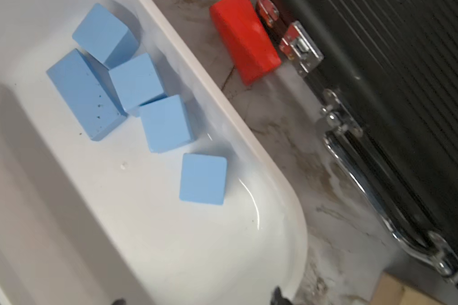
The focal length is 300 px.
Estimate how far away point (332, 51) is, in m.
0.175
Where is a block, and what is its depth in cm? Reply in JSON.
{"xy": [92, 103], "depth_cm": 22.4}
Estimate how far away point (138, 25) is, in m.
0.229
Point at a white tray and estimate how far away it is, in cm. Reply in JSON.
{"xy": [77, 229], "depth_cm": 22.9}
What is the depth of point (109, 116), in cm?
22.2
